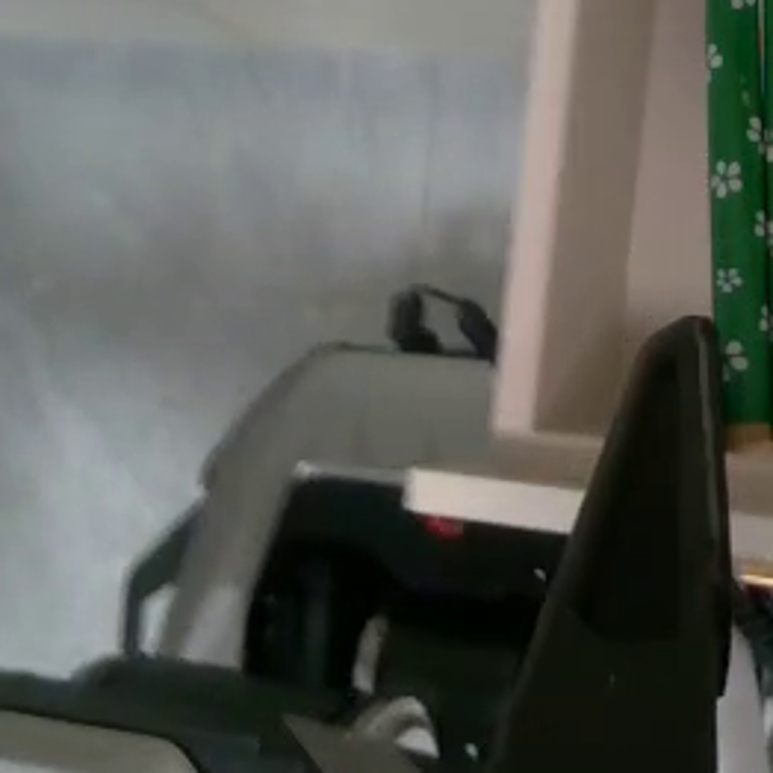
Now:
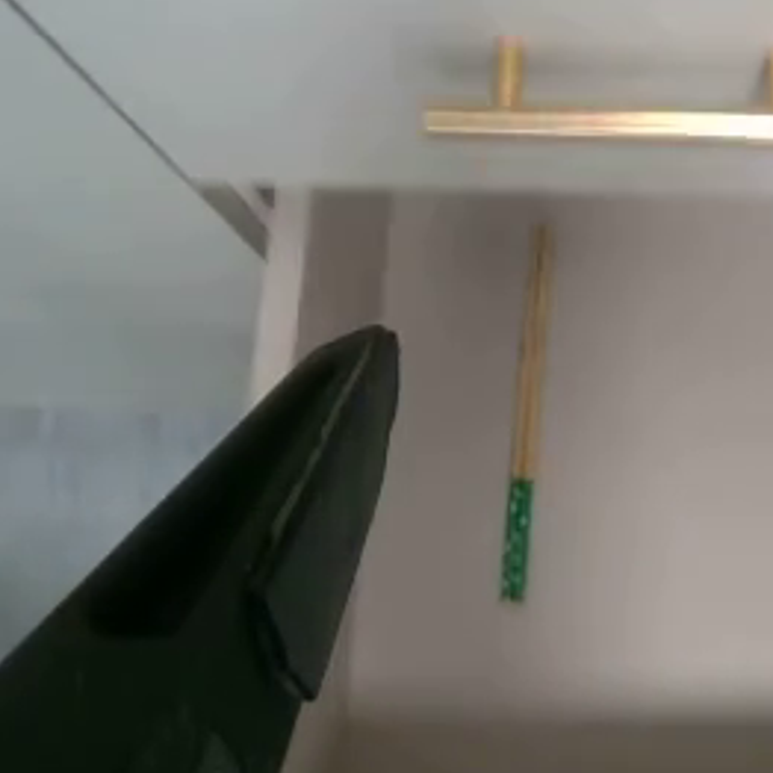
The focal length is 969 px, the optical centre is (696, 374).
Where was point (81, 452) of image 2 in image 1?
[375, 105]
